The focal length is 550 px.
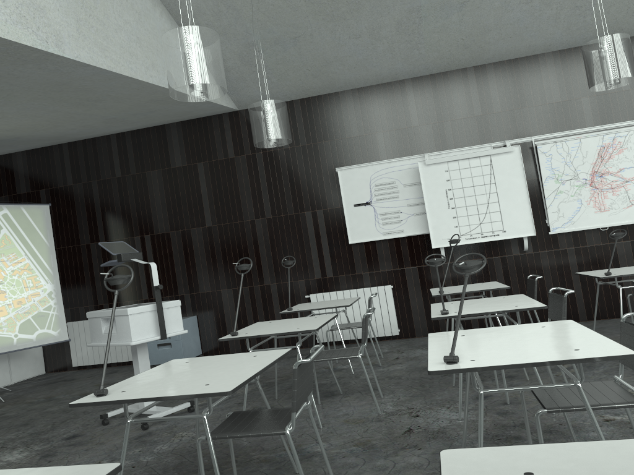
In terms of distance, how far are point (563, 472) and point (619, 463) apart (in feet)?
0.36

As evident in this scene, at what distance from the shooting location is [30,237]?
272 inches

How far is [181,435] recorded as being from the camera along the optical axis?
3.91 meters

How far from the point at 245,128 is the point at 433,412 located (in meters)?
4.86

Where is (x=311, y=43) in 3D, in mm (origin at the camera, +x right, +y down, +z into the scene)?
(-60, -2211, 6253)

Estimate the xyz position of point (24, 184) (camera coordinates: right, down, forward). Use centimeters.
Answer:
(-427, -77, 801)

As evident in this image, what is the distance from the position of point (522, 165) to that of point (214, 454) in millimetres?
5373

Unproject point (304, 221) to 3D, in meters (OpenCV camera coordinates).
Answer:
(-0.16, -0.21, 7.15)

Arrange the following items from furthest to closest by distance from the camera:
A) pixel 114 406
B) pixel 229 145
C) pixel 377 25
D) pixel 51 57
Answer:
pixel 229 145, pixel 377 25, pixel 114 406, pixel 51 57

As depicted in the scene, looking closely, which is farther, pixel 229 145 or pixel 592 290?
pixel 229 145

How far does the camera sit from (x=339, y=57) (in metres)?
6.52

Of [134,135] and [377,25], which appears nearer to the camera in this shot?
[377,25]

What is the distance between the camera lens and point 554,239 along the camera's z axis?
654cm

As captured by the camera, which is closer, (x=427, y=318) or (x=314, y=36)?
(x=314, y=36)

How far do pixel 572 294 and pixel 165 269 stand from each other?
5205mm

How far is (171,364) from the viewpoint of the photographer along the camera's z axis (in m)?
2.90

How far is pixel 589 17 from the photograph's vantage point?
6.13 m

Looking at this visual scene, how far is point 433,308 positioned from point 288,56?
3787 mm

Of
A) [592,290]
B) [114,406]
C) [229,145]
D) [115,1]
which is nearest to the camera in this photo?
[115,1]

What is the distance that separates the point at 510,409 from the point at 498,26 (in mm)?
4460

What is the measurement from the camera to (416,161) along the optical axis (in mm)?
6859

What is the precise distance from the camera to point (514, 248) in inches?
261

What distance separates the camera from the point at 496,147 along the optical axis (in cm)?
671
